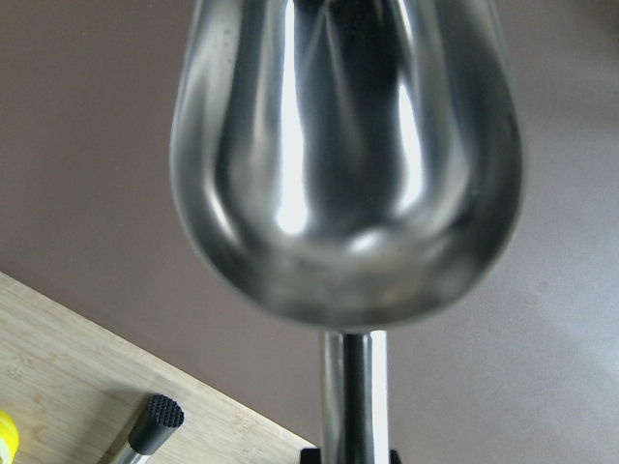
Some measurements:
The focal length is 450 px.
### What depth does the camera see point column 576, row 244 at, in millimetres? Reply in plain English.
The distance from the camera to point column 576, row 244 comes out to 401 mm.

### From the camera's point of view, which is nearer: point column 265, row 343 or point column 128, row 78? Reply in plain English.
Between point column 128, row 78 and point column 265, row 343, the nearer to the camera turns out to be point column 128, row 78.

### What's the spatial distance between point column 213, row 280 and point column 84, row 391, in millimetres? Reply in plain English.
Point column 84, row 391 lies at a distance from point column 213, row 280 of about 130 mm.

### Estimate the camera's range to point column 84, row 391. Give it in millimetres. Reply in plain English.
The camera depth at point column 84, row 391 is 345 mm.

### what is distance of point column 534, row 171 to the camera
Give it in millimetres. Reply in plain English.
Along the camera's viewing axis, point column 534, row 171 is 375 mm out.

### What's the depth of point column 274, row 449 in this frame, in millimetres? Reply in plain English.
By my estimate, point column 274, row 449 is 389 mm from the camera.

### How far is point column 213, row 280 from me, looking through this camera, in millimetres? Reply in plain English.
The camera sees point column 213, row 280 at a depth of 354 mm.

